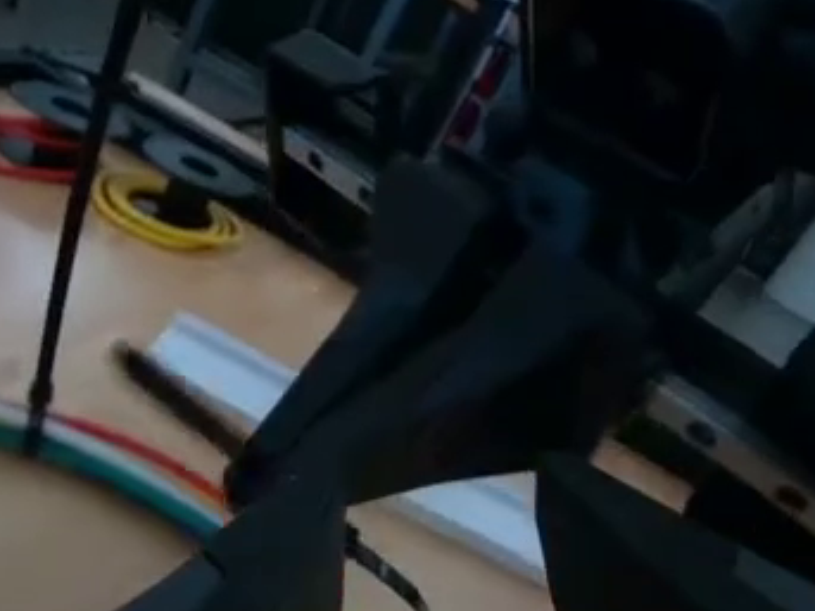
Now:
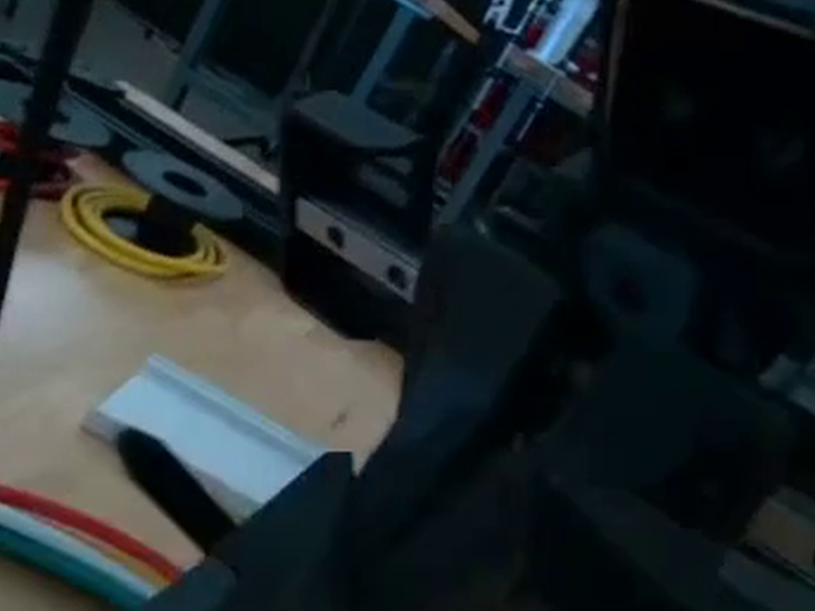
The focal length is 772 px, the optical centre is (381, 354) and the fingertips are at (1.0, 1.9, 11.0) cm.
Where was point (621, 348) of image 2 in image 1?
[529, 253]
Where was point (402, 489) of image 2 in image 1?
[340, 369]
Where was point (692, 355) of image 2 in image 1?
[580, 259]
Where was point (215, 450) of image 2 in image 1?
[237, 389]
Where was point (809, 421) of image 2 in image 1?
[684, 320]
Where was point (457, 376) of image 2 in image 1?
[399, 279]
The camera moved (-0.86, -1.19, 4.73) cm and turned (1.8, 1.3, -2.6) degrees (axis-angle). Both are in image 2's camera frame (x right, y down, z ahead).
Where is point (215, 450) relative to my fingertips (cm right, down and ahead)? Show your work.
Same point in image 1: (237, 389)
Lens distortion: small
With the camera's turn undone = (237, 389) rotated by (-1.8, -1.3, 2.6) degrees = (217, 407)
Parallax in y = 407 - 450 = -43 px
Pixels from centre = 407 - 354 = 53 px
Depth = (focal length · move down - pixels from centre · move ahead) / parallax = (772 · (-1.19) - 53 · 4.73) / (-43) = (-918.68 - 250.69) / (-43) = -1169.37 / (-43) = 27.2 cm
Right of the camera = (x - centre x) · depth / focal length = (215 - 381) · 27.2 / 772 = -5.8 cm
Down from the camera = (y - centre y) · depth / focal length = (450 - 354) · 27.2 / 772 = 3.4 cm
Offset = (right, down, depth) - fingertips = (-5.8, 3.4, 27.2) - (1.0, 1.9, 11.0) = (-6.8, 1.5, 16.2) cm
If I closed now, would that point be between the fingertips? no
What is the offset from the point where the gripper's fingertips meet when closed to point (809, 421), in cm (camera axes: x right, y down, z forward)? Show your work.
Same point in image 1: (684, 320)
Lens distortion: small
With the camera's turn undone = (684, 320) rotated by (-1.8, -1.3, 2.6) degrees = (664, 358)
Parallax in x = 664 - 809 = -145 px
Pixels from centre = 664 - 381 = 283 px
Depth = (focal length · move right - pixels from centre · move ahead) / parallax = (772 · (-0.86) - 283 · 4.73) / (-145) = (-663.92 - 1338.59) / (-145) = -2002.51 / (-145) = 13.8 cm
Right of the camera = (x - centre x) · depth / focal length = (809 - 381) · 13.8 / 772 = 7.7 cm
Down from the camera = (y - centre y) · depth / focal length = (421 - 354) · 13.8 / 772 = 1.2 cm
Offset = (right, down, depth) - fingertips = (7.7, 1.2, 13.8) - (1.0, 1.9, 11.0) = (6.7, -0.7, 2.8) cm
If I closed now, would that point be between the fingertips? no
